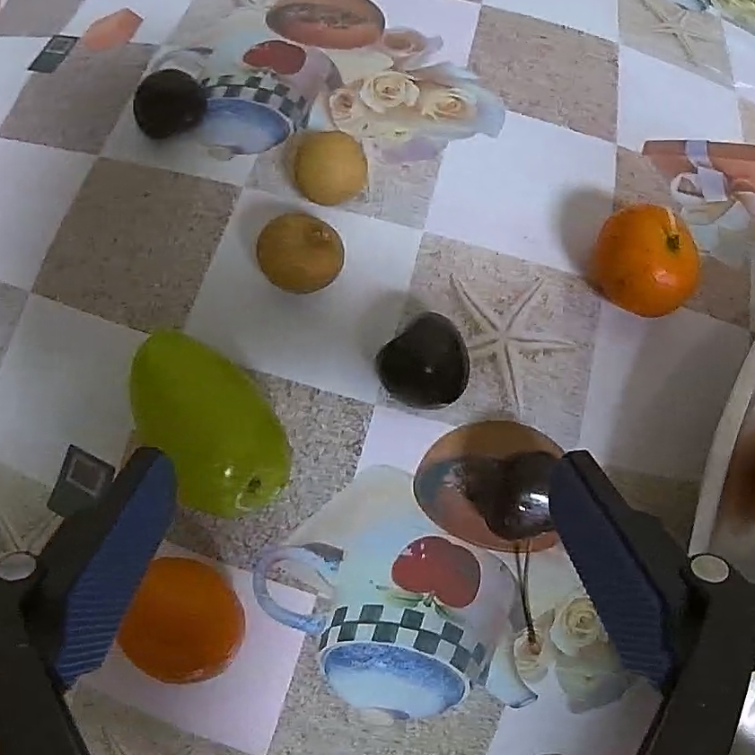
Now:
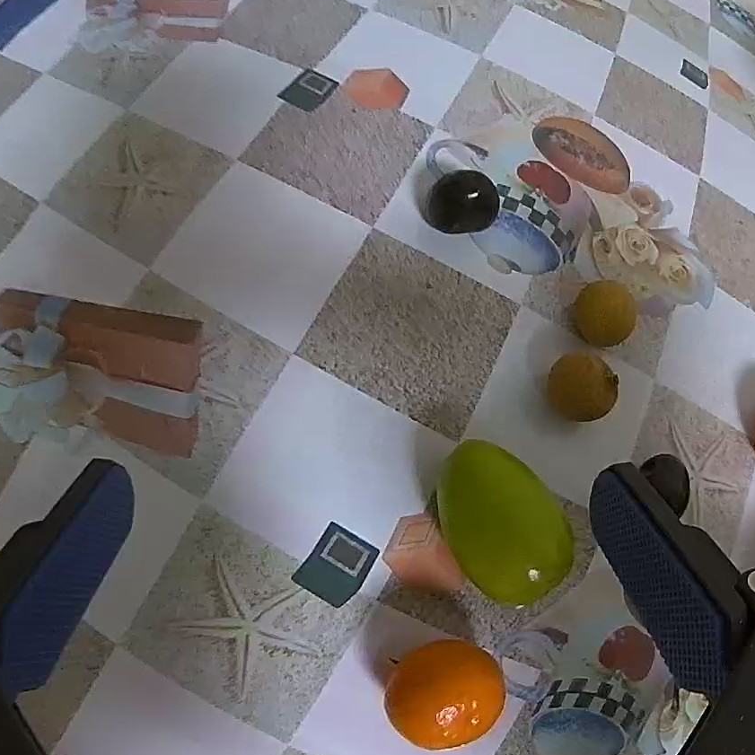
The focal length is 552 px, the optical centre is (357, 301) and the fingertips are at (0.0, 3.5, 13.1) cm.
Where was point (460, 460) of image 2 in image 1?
[142, 361]
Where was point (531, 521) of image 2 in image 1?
[216, 414]
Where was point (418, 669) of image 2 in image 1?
[145, 591]
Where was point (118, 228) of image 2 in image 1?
out of view
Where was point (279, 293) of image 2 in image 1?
[19, 241]
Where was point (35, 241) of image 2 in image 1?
out of view
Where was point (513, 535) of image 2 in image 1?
[200, 432]
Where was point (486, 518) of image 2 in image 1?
[170, 418]
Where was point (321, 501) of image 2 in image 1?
[61, 426]
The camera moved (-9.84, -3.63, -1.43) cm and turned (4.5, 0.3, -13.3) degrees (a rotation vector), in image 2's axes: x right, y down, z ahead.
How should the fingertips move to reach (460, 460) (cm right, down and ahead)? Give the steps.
Match in image 1: (142, 361)
Lens distortion: small
Corrected for the turn = (142, 361) rotated by (-4.5, -0.3, 13.3) degrees = (124, 353)
Shift in x = 124 - 460 = -336 px
Pixels from centre = 124 - 357 = -233 px
Depth = (focal length * move right - pixels from centre * move ahead) / shift = (552 * (-9.84) - (-233) * (-1.43)) / (-336) = (-5431.68 - 333.19) / (-336) = -5764.87 / (-336) = 17.2 cm
Right of the camera: about 3.4 cm
Down from the camera: about 5.1 cm
From the fingertips = (right, down, depth) - fingertips = (3.4, 5.1, 17.2) - (0.0, 3.5, 13.1) = (3.4, 1.6, 4.1) cm
Would closing now pinch that exact spot? no
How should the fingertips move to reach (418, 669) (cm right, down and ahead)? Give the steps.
Match in image 1: (145, 591)
Lens distortion: too large to triangulate
Depth: about 13.4 cm
Right of the camera: about 1.8 cm
Down from the camera: about 10.7 cm
From the fingertips = (right, down, depth) - fingertips = (1.8, 10.7, 13.4) - (0.0, 3.5, 13.1) = (1.8, 7.2, 0.3) cm
Would closing now pinch that exact spot? no
